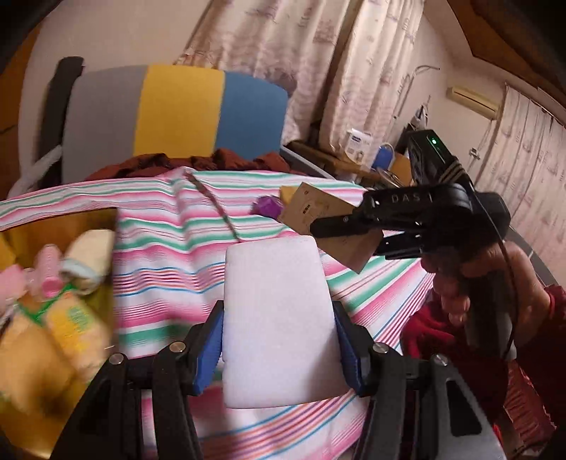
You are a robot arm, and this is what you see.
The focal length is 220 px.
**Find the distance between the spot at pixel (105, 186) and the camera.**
325 millimetres

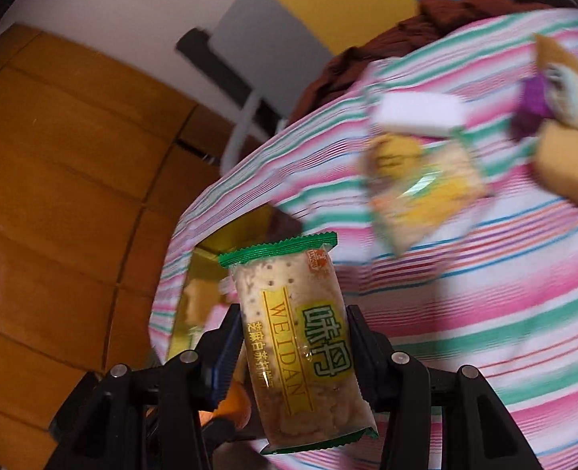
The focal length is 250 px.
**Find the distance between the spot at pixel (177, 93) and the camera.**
1202 millimetres

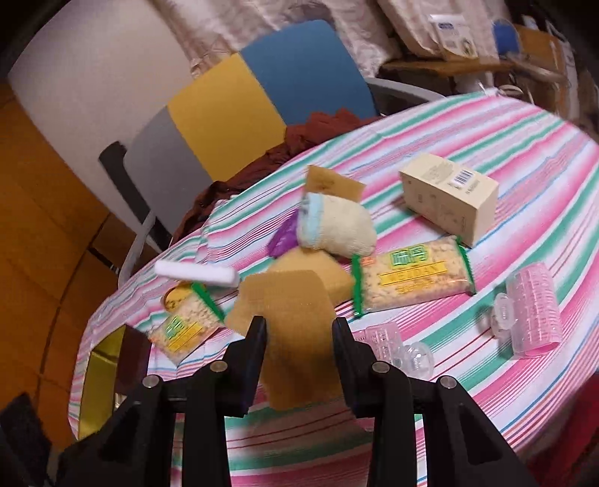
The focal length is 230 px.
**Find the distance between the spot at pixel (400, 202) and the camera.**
251 millimetres

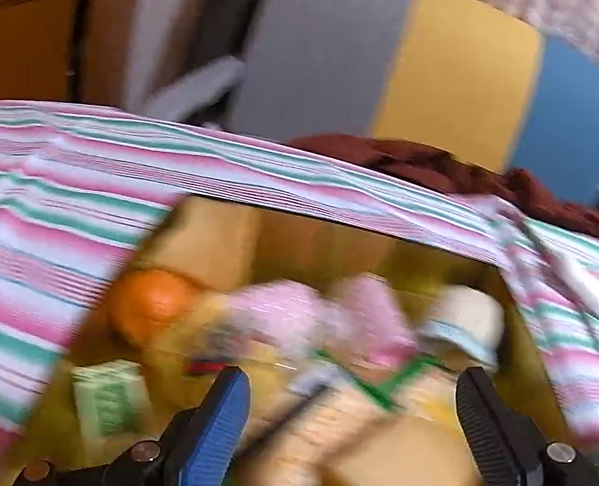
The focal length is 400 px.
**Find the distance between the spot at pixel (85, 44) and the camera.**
926 millimetres

